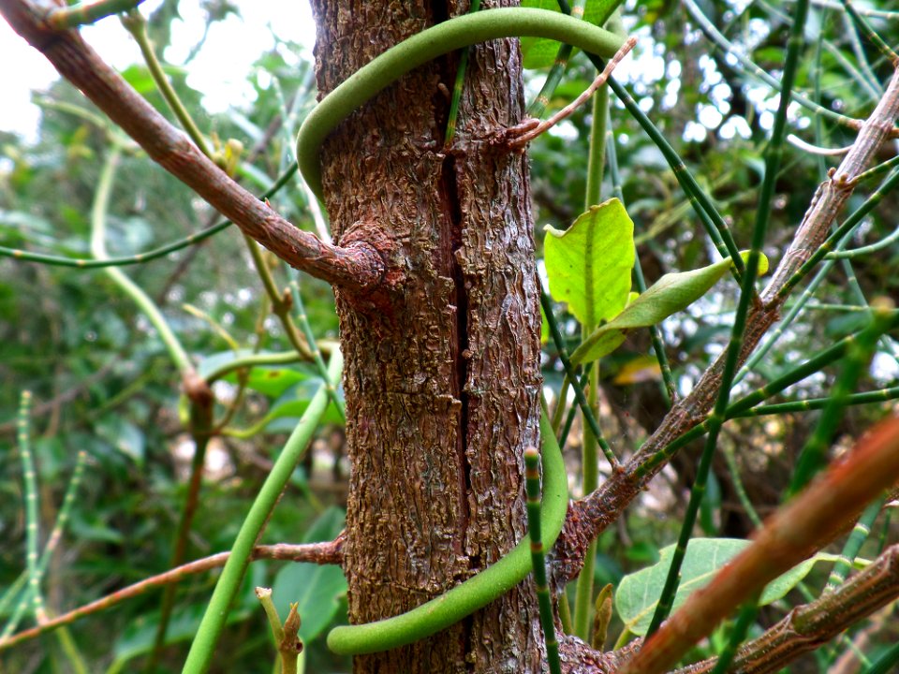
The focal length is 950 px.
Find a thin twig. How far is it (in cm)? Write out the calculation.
Location: (567, 111)
Endpoints: (510, 148), (636, 43)
Size in pixels = sqrt((636 - 510)^2 + (148 - 43)^2) = 164 px
True size: about 2.7 cm
Depth = focal length * true size / size in pixels = 950 * 2.7 / 164 = 15.6 cm
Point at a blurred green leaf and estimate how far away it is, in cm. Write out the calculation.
Location: (692, 579)
Endpoints: (615, 596), (816, 559)
Size in pixels = sqrt((816 - 615)^2 + (596 - 559)^2) = 204 px
True size: about 4.0 cm
Depth = focal length * true size / size in pixels = 950 * 4.0 / 204 = 18.6 cm
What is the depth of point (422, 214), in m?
0.16
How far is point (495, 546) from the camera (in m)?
0.16
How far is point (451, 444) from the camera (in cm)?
15.8
